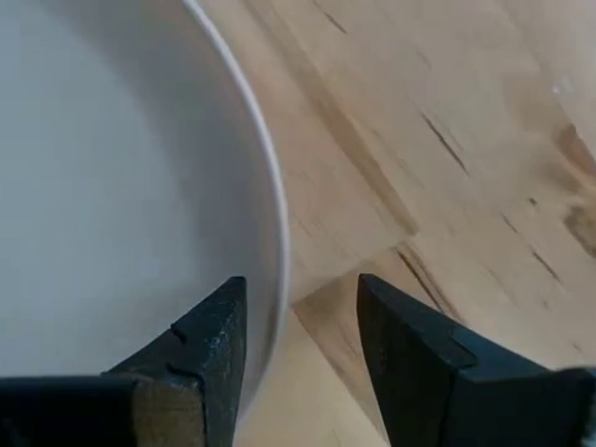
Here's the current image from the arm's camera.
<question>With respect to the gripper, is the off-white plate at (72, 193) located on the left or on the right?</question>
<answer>left</answer>
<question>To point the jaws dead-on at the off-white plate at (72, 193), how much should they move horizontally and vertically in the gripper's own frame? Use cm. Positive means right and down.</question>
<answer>-7.1, -2.1</answer>
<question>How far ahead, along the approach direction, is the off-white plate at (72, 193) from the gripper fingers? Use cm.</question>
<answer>2.4</answer>
